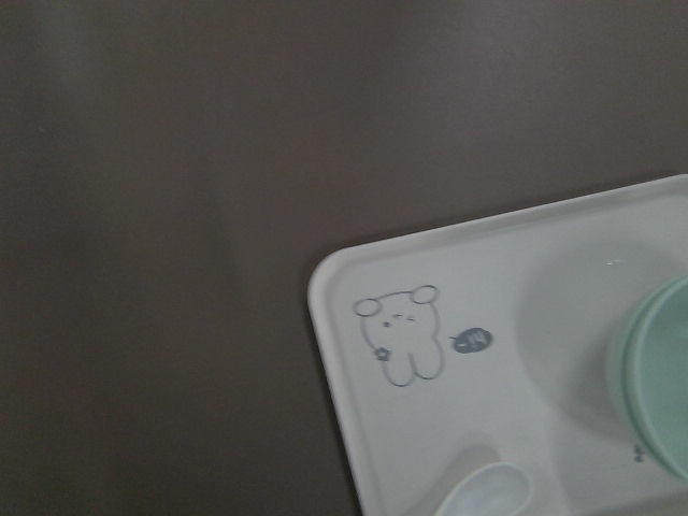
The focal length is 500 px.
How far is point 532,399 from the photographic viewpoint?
339 millimetres

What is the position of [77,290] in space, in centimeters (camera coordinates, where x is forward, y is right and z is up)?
(34.7, -18.5, -2.1)

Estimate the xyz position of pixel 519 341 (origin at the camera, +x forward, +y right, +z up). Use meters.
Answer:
(0.343, 0.120, -0.055)

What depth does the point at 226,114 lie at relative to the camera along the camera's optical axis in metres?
0.359

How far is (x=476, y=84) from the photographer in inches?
14.28

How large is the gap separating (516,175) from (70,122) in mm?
321

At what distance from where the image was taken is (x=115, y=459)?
33.6cm

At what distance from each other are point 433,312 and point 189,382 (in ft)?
0.569

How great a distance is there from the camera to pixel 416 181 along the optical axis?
1.166 ft

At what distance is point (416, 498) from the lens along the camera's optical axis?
1.090 ft

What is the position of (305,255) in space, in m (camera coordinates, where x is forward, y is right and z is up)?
(0.350, -0.027, 0.004)

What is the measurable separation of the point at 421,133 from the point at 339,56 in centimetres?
8.3

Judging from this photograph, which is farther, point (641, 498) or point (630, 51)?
point (630, 51)

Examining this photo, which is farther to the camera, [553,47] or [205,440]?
[553,47]

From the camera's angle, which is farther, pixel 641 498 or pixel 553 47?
pixel 553 47

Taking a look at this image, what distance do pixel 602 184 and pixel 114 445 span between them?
384 mm

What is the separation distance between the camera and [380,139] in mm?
358

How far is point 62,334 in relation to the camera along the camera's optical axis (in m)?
0.344

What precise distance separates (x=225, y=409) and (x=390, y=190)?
18.9 centimetres

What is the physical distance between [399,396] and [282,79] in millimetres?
239

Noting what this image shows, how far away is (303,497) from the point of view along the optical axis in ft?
1.095
